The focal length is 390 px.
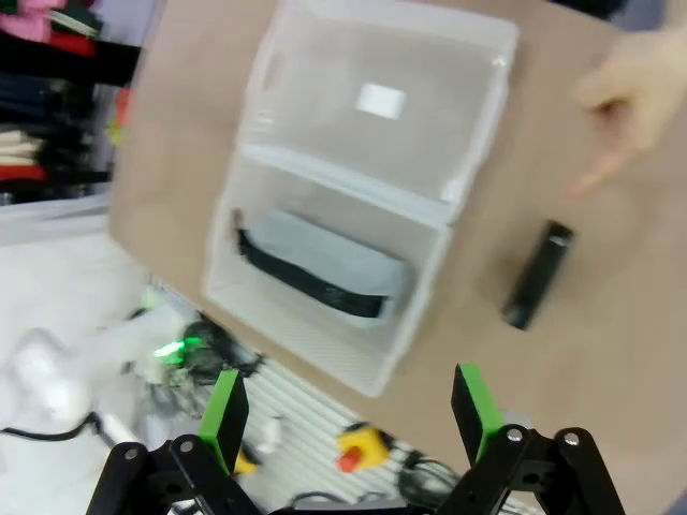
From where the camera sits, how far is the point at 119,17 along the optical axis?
1.90 metres

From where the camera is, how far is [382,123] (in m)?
0.45

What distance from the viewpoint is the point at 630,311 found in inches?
13.65

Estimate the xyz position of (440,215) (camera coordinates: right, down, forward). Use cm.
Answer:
(9.2, -5.0, 37.6)

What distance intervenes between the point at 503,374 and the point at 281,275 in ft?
0.94

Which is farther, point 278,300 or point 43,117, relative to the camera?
point 43,117

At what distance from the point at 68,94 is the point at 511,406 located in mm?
3060

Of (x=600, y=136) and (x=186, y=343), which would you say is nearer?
(x=600, y=136)

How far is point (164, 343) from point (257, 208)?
491 millimetres

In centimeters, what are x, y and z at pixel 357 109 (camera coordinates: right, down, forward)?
(1.3, -19.3, 45.8)

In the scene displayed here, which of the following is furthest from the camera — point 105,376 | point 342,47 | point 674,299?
point 105,376

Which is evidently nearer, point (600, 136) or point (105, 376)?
point (600, 136)

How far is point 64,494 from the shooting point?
165.8 cm

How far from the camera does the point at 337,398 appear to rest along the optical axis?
0.54 m

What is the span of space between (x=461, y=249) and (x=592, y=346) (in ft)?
0.63

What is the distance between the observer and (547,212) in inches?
14.85

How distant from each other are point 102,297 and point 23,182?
726mm

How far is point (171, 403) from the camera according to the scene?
865 millimetres

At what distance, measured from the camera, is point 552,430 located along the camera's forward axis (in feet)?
1.33

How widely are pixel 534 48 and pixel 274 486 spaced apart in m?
0.88

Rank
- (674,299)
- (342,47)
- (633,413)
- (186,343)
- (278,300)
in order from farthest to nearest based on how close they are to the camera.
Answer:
(186,343) → (278,300) → (342,47) → (633,413) → (674,299)

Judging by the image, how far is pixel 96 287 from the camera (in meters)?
1.68

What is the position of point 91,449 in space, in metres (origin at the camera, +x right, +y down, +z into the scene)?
(-1.578, 1.133, 1.844)
